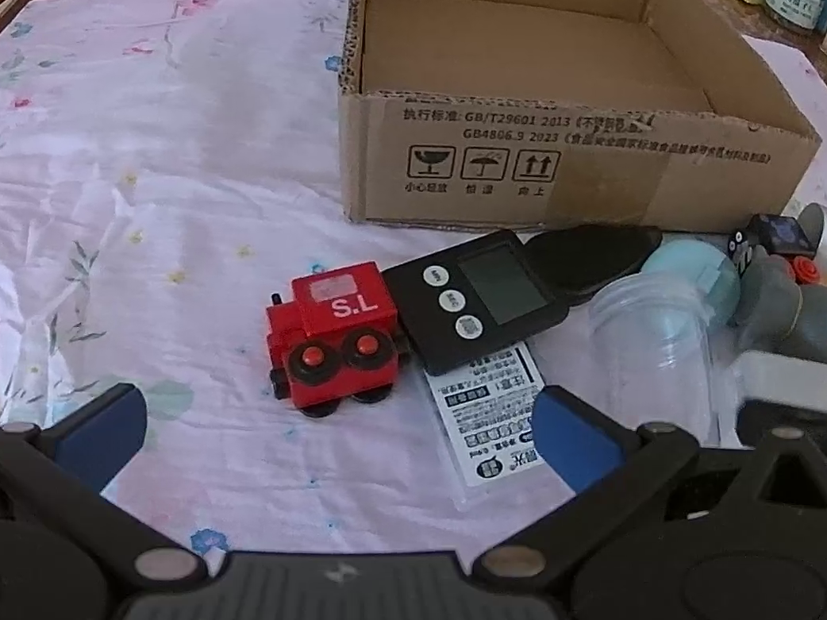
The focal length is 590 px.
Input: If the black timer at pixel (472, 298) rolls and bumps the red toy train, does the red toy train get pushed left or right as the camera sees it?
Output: left
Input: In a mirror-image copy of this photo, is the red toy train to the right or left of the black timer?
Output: right
